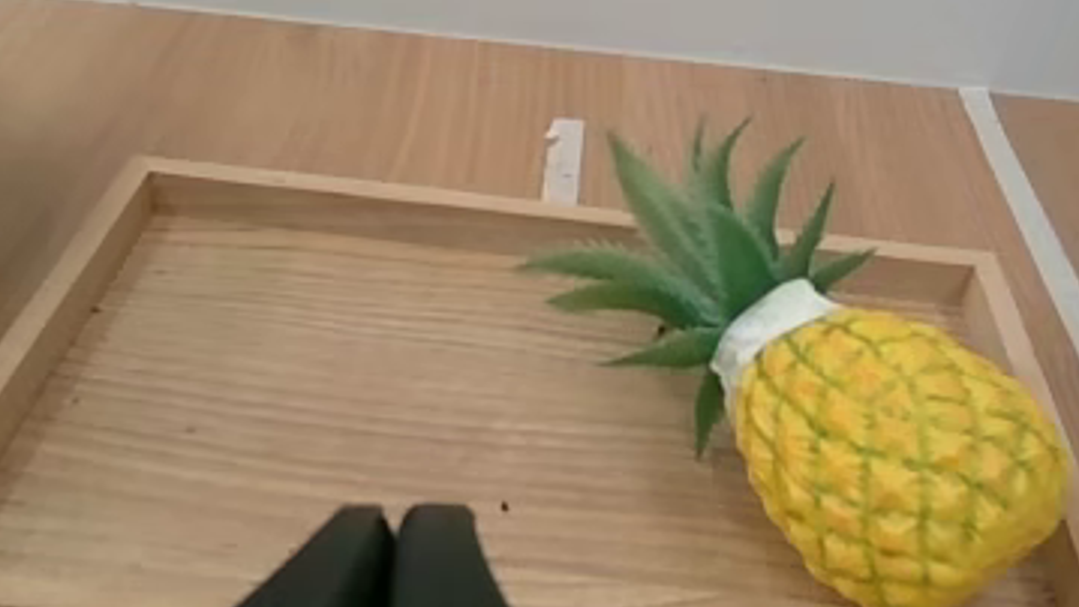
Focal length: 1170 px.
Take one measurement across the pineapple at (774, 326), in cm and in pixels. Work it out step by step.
Real size: about 12.8 cm
Endpoints: (613, 158), (1004, 566)
Size in pixels = sqrt((1004 - 613)^2 + (566 - 158)^2) = 565 px
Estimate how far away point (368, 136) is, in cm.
41.7
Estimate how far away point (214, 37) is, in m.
0.468
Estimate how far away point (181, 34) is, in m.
0.468
